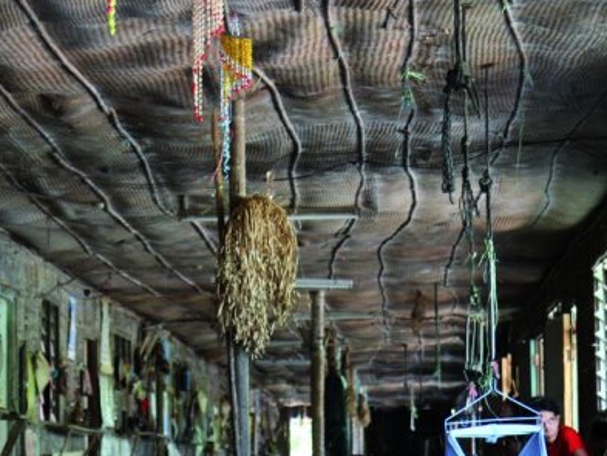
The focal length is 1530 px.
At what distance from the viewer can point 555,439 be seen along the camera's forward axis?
9.03 metres

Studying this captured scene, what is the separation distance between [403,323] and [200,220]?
9.70m

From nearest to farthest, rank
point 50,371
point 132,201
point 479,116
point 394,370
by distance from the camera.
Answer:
point 479,116
point 132,201
point 50,371
point 394,370

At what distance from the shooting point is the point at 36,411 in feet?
47.6

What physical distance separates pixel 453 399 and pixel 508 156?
83.6 ft

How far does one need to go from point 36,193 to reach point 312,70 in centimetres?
400

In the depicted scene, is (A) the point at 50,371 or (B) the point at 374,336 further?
(B) the point at 374,336

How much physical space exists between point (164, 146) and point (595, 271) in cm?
496

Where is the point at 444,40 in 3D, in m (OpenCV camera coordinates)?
(0.75, -1.00, 8.36)

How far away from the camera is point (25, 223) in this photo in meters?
13.4

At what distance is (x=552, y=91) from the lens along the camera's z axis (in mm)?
9388

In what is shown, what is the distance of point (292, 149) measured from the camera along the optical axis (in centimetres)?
1055

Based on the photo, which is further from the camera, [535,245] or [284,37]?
[535,245]

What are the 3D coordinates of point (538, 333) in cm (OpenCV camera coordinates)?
(283, 128, 1878)

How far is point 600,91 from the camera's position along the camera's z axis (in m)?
9.40

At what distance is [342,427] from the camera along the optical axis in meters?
16.3

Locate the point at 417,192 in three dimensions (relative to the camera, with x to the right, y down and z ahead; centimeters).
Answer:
(90, -28, 1221)

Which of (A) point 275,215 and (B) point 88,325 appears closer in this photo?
(A) point 275,215

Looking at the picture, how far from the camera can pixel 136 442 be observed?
1983 centimetres

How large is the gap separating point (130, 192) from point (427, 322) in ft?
30.4

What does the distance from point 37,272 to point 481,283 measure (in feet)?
17.2

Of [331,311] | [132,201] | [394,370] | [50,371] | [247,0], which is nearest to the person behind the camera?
[247,0]

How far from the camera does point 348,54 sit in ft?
27.7
